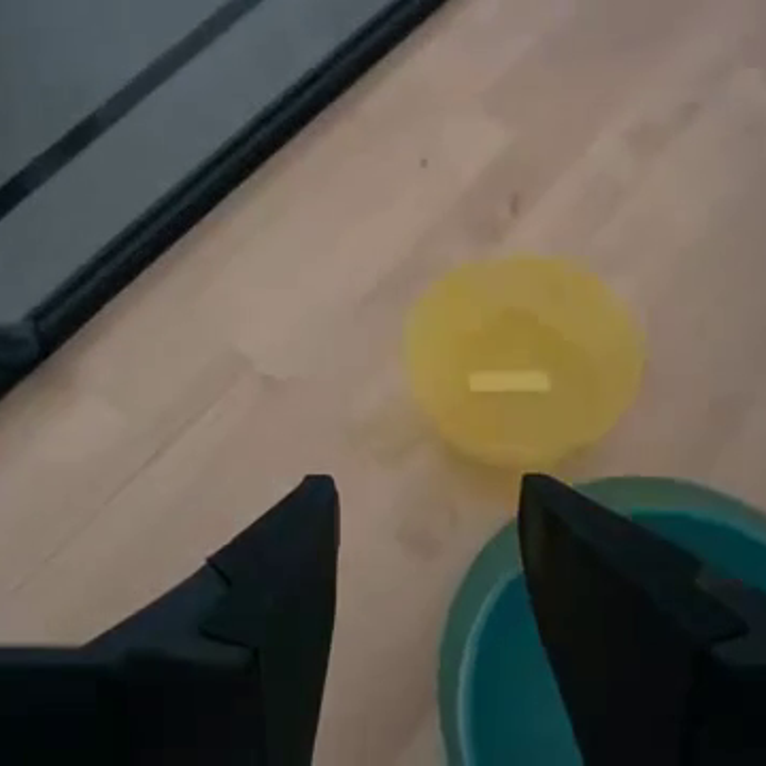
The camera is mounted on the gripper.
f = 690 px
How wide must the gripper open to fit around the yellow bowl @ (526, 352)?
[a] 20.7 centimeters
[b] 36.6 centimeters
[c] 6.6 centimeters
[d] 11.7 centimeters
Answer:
[d] 11.7 centimeters
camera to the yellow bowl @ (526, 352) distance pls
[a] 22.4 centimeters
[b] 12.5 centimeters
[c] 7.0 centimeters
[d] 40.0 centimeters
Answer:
[d] 40.0 centimeters
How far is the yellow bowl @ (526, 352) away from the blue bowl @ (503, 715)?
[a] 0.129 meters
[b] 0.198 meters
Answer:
[b] 0.198 meters
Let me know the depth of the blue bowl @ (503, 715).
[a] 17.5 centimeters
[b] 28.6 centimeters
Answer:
[b] 28.6 centimeters
